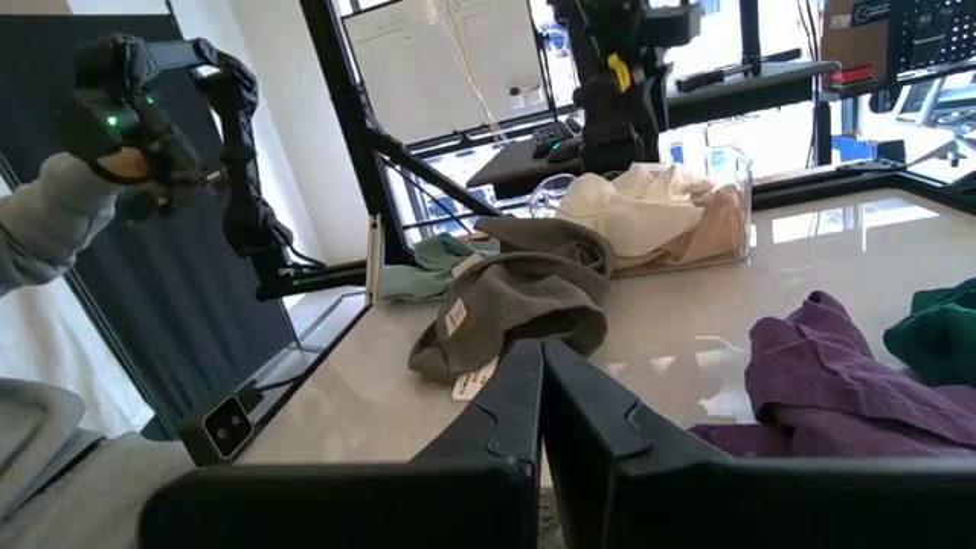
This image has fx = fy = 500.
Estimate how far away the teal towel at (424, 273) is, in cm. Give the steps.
Physical span ≈ 14.1 cm
Edges: (388, 299), (470, 242)
Span in the image = sqrt((470 - 388)^2 + (299 - 242)^2) = 100 px
Distance from the camera = focal length * physical span / span in the image = 500 * 14.1 / 100 = 70.5 cm
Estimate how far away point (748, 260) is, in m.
0.551
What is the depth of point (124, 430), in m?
1.915
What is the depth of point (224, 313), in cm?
245.3
